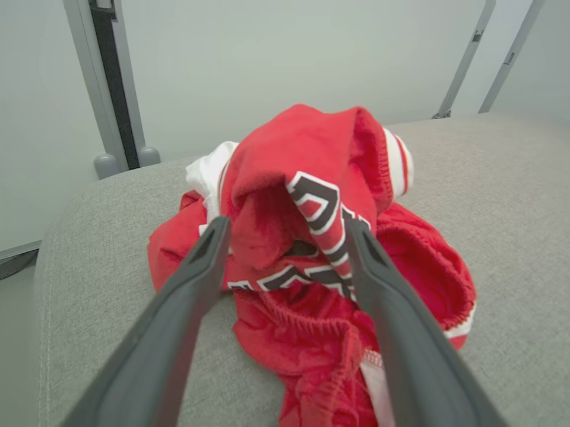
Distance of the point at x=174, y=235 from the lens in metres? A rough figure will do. 0.20
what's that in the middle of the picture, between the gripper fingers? It's a crumpled piece of red fabric with white and black trim, probably a garment.
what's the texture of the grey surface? Speckled and fabric-like
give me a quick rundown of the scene A bunched-up red cloth item with white and black details lies on a grey surface. Pale panels with metal-looking strips stand behind it. Two dark, blurry gripper fingers reach in from the bottom.
